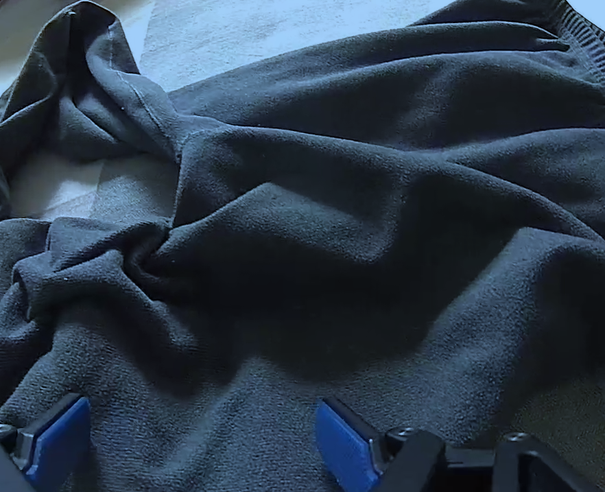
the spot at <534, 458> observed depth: 81 millimetres
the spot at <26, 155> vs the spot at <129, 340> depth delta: 164 millimetres
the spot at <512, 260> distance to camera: 177 millimetres
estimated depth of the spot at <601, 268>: 154 millimetres
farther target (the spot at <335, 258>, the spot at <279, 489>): the spot at <335, 258>
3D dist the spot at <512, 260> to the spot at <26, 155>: 333 millimetres
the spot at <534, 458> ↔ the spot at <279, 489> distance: 101 millimetres
